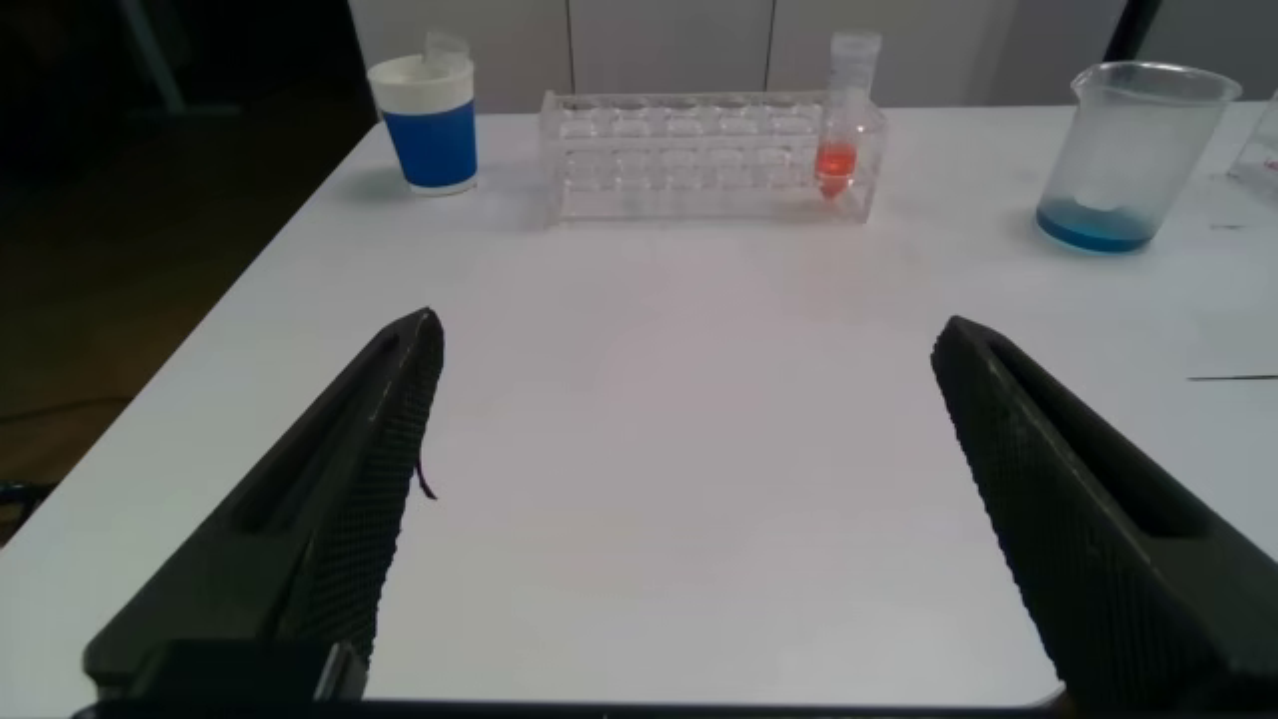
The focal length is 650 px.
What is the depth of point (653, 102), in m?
0.47
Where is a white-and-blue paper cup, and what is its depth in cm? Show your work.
Location: (424, 82)
Endpoints: (414, 56), (465, 188)
Apparent size = sqrt((465 - 414)**2 + (188 - 56)**2) = 142 px
Actual size ~ 10.9 cm
Distance = focal length * actual size / apparent size = 650 * 10.9 / 142 = 49.9 cm
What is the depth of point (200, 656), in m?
0.06
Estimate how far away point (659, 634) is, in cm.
23.6
